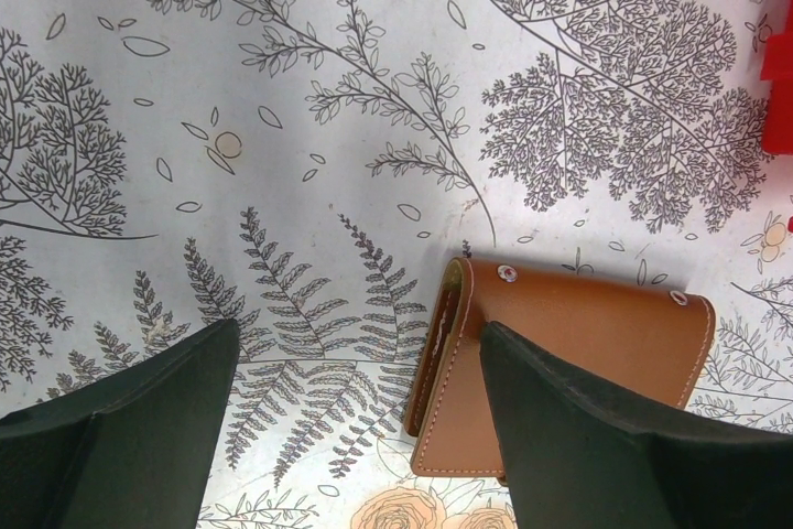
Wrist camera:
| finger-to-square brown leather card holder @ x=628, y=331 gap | 9.6 centimeters |
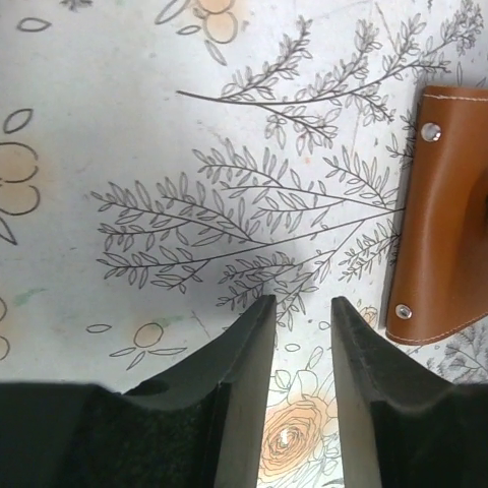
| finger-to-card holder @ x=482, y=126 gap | 9.3 centimeters |
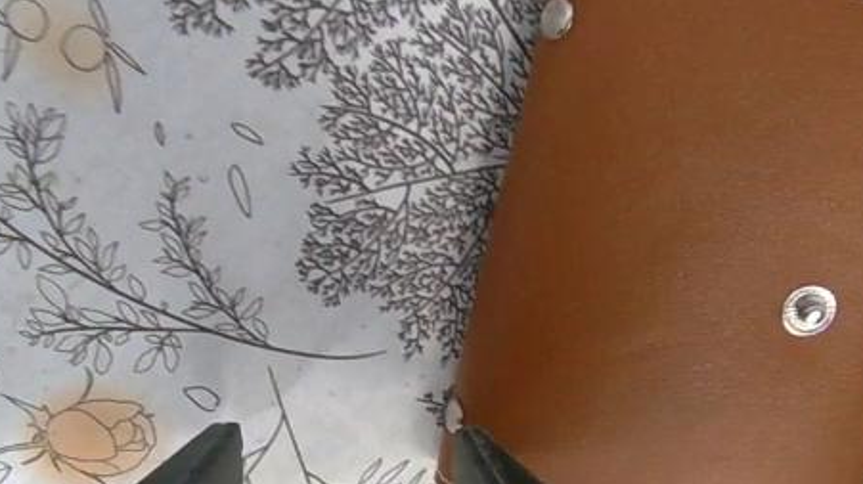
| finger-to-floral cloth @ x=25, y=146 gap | 7.4 centimeters |
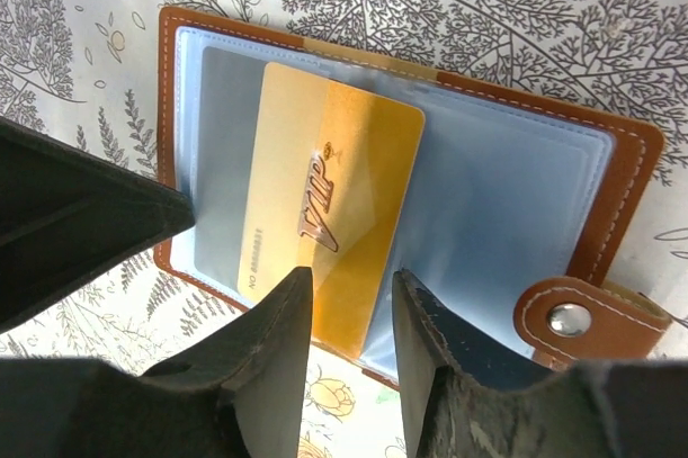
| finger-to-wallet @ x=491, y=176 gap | 5.2 centimeters |
